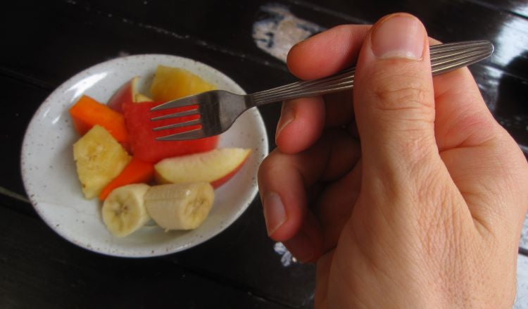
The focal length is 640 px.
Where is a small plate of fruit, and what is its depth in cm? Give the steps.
Location: (137, 168)
Opposite edges: (23, 155), (258, 164)
Span in pixels = √((258 - 23)² + (164 - 155)²) = 235 px
True span ≈ 16.4 cm
Depth = focal length × true span / span in pixels = 640 × 16.4 / 235 = 44.7 cm
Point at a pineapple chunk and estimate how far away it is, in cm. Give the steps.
Location: (98, 160)
Opposite edges: (92, 197), (103, 128)
Span in pixels = √((103 - 92)² + (197 - 128)²) = 70 px
True span ≈ 4.8 cm
Depth = focal length × true span / span in pixels = 640 × 4.8 / 70 = 43.9 cm
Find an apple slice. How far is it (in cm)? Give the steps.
Location: (202, 167)
Opposite edges: (155, 174), (246, 159)
Span in pixels = √((246 - 155)² + (174 - 159)²) = 92 px
True span ≈ 6.4 cm
Depth = focal length × true span / span in pixels = 640 × 6.4 / 92 = 44.5 cm
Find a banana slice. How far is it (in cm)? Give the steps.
Location: (179, 204)
Opposite edges: (146, 208), (213, 200)
Span in pixels = √((213 - 146)² + (208 - 200)²) = 67 px
True span ≈ 4.5 cm
Depth = focal length × true span / span in pixels = 640 × 4.5 / 67 = 43.0 cm
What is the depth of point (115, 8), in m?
0.547
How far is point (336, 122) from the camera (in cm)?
40.8
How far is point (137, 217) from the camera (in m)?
0.426
